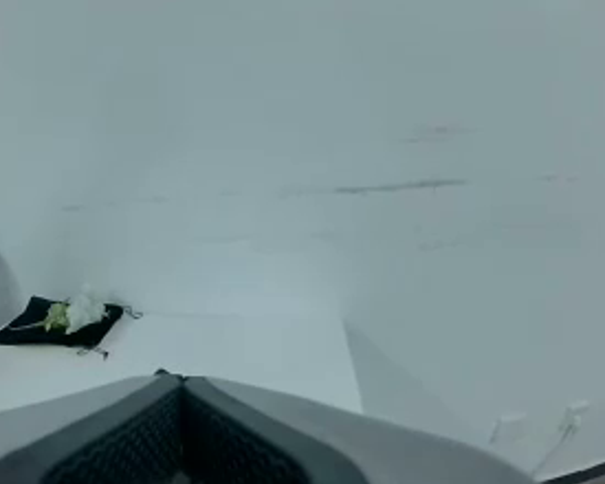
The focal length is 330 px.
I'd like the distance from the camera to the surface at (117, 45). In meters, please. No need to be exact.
It's about 0.65 meters away.
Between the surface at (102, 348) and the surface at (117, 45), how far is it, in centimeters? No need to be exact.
Approximately 75 centimeters.
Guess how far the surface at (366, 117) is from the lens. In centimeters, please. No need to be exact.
That's 72 centimeters.
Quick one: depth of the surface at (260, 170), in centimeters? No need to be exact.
Roughly 74 centimeters.
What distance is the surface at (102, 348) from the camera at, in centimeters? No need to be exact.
The camera is 64 centimeters from the surface at (102, 348).
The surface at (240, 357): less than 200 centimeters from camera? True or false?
true
